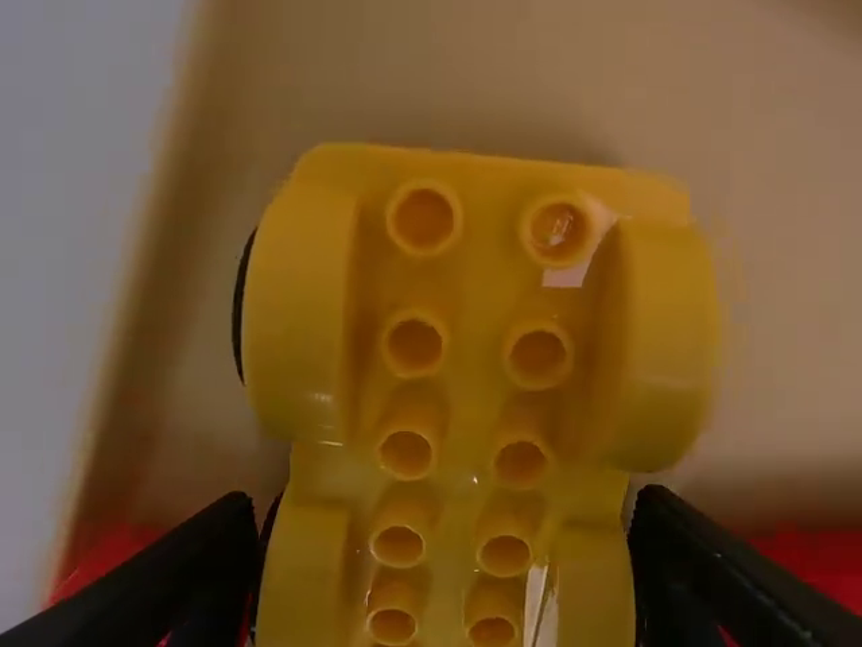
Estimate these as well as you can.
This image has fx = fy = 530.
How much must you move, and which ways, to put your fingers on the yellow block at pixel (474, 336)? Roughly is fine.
0 centimeters right, 4 centimeters up, 1 centimeter back
